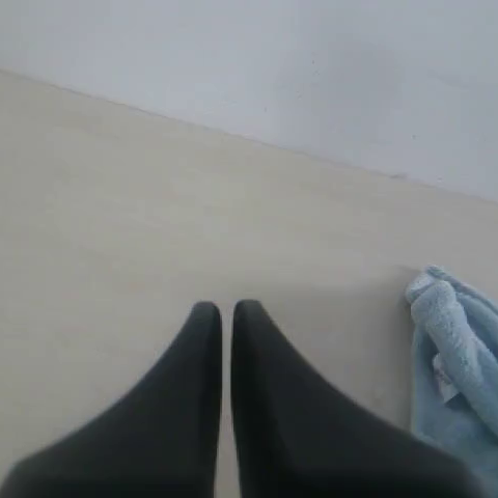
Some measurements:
### What's the end-effector-frame vertical offset between the gripper's line and the towel at pixel (488,384)?
(1) 6.8 inches down
(2) 6.8 inches up
(1) 6.8 inches down

### Along the approach direction, how far must the gripper still advance to reach the towel at pixel (488,384)?
(1) 8.5 inches
(2) 3.3 inches
(3) 5.3 inches
(4) 2.1 inches
(1) 8.5 inches

### Which way, and how far, should the hand shift sideways to be centered on the towel at pixel (488,384)?
(1) 7.6 inches to the right
(2) 7.6 inches to the left
(1) 7.6 inches to the right

